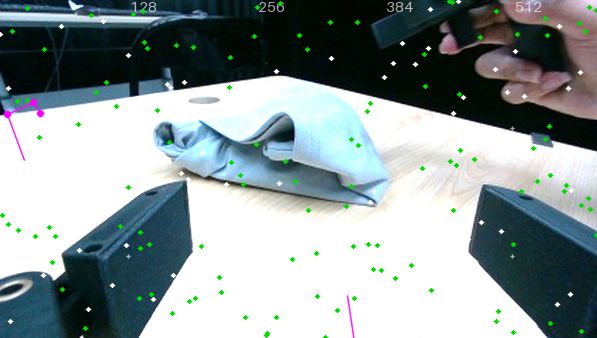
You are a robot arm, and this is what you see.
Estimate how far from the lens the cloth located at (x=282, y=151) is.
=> 21.9 centimetres
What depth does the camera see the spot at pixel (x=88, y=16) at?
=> 121.6 centimetres
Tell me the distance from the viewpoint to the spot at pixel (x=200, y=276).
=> 16.6 centimetres
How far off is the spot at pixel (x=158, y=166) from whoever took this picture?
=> 27.9 centimetres
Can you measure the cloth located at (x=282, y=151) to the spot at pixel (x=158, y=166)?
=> 13.2 centimetres
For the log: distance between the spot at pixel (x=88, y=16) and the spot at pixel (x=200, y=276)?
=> 147.6 centimetres
